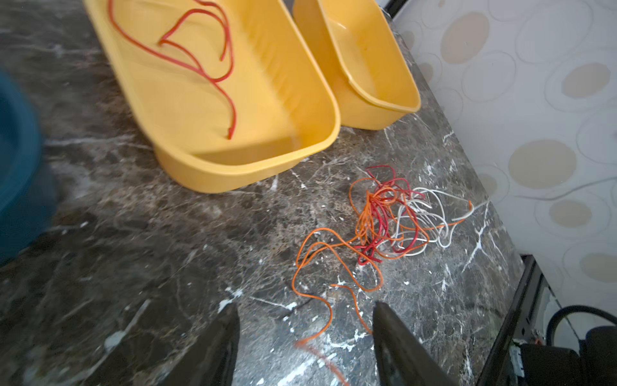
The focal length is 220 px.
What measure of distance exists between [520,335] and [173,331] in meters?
0.49

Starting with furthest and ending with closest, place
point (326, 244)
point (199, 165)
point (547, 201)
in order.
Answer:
1. point (547, 201)
2. point (326, 244)
3. point (199, 165)

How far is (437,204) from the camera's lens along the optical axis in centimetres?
37.6

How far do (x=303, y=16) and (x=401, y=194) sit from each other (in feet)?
0.92

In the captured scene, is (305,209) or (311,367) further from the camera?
(305,209)

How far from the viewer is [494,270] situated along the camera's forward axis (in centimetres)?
40.0

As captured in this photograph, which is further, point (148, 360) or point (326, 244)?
point (326, 244)

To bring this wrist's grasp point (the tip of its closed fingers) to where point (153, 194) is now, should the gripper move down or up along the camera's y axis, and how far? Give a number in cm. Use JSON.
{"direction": "up", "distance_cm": 5.0}

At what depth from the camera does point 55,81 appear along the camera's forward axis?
0.16 meters

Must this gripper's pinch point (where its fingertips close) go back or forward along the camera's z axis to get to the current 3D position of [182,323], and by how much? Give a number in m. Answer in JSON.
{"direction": "forward", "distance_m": 0.053}

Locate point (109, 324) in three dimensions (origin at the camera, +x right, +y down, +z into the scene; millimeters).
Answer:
(-118, 74, 130)

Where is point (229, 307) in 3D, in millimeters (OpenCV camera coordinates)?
(-32, 45, 90)

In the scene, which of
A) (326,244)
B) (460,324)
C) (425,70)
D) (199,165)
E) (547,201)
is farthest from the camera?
(425,70)

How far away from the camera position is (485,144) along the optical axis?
1.800 feet

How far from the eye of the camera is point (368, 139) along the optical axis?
336mm

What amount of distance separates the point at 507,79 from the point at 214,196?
0.67m

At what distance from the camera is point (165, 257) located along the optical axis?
15.5cm

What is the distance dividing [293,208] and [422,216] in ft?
0.75

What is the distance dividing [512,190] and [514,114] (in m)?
0.17

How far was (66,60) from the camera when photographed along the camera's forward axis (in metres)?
0.17

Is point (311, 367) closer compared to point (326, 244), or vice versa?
point (311, 367)

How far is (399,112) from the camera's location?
29.6 cm

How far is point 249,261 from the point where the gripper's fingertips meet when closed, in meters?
0.10

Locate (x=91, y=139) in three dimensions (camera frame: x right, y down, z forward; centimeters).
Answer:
(-15.6, -3.6, 15.7)

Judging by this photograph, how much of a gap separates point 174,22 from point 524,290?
0.70m

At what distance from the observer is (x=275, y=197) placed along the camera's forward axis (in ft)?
0.72

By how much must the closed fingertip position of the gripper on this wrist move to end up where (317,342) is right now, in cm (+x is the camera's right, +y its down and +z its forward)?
(1.1, 7.2, 9.6)
